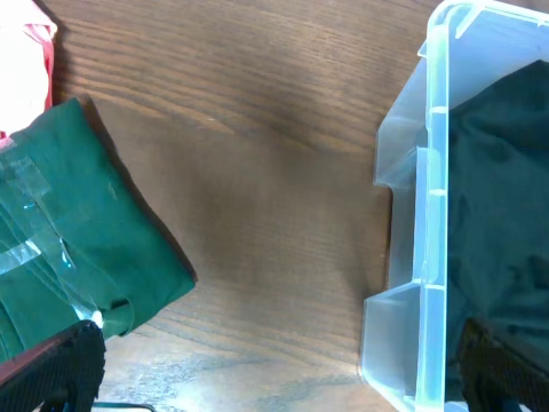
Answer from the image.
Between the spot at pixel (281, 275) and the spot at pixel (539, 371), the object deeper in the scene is the spot at pixel (281, 275).
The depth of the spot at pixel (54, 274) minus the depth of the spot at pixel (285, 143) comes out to -10 cm.
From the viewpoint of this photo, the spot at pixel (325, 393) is 29 cm away.
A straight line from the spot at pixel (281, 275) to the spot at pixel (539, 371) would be 25 cm long.
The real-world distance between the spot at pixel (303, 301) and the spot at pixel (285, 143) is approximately 14 cm.
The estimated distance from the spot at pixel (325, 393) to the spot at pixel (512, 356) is 25 cm.
